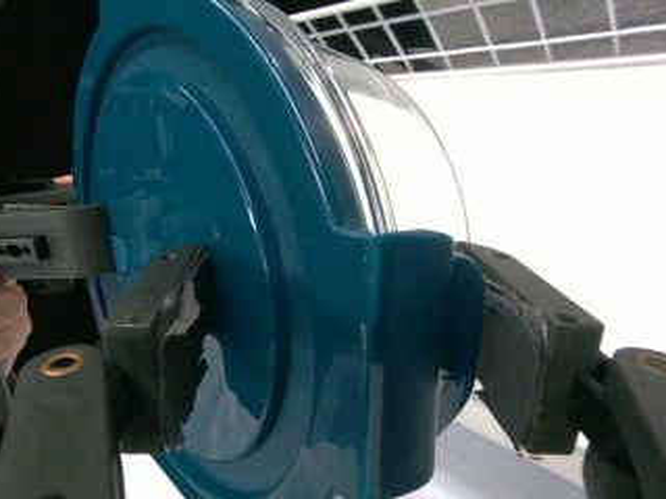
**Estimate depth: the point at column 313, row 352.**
7.6 centimeters.

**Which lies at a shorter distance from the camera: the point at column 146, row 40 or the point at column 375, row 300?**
The point at column 375, row 300.

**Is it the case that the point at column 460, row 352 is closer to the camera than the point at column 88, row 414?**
No.

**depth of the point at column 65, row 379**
5.7 centimeters.

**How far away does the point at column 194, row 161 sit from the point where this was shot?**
9.3 centimeters.

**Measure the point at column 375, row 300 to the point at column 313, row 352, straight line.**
1.9 centimeters.

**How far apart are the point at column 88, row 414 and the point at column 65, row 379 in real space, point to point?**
0.8 centimeters.

